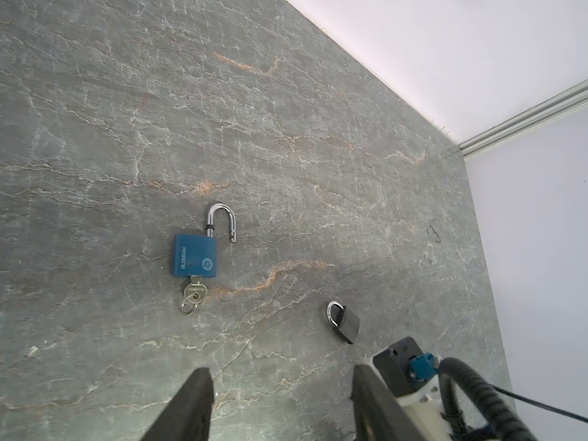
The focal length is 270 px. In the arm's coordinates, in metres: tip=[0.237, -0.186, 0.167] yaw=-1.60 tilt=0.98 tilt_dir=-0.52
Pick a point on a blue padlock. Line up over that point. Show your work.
Blue padlock: pixel (195, 258)
Spot straight below the gripper: (164, 359)
Error right in the image ≈ 0.012 m
Error up in the image ≈ 0.077 m
Image right, in the arm's axes = (cos(yaw), sin(yaw)) = (cos(-1.60), sin(-1.60)) = (-0.029, -1.000)
Image up, in the arm's axes = (-sin(yaw), cos(yaw)) = (1.000, -0.029)
Move = error right * image right + error up * image up = 0.012 * (-0.029, -1.000) + 0.077 * (1.000, -0.029) = (0.077, -0.014) m
New position = tip + move = (0.237, -0.186) + (0.077, -0.014) = (0.314, -0.200) m
Length of the move = sqrt(0.077^2 + (-0.014)^2) = 0.078 m
Lined up to begin with (within 0.02 m)? 0.078 >= 0.02, so no
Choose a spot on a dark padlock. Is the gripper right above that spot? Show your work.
Dark padlock: pixel (344, 323)
Spot straight below the gripper: (164, 359)
Error right in the image ≈ 0.197 m
Error up in the image ≈ 0.030 m
Image right, in the arm's axes = (cos(yaw), sin(yaw)) = (cos(-1.60), sin(-1.60)) = (-0.029, -1.000)
Image up, in the arm's axes = (-sin(yaw), cos(yaw)) = (1.000, -0.029)
Move = error right * image right + error up * image up = 0.197 * (-0.029, -1.000) + 0.030 * (1.000, -0.029) = (0.024, -0.198) m
New position = tip + move = (0.237, -0.186) + (0.024, -0.198) = (0.261, -0.384) m
Length of the move = sqrt(0.024^2 + (-0.198)^2) = 0.199 m
Lined up (within 0.02 m)? 0.199 >= 0.02, so no
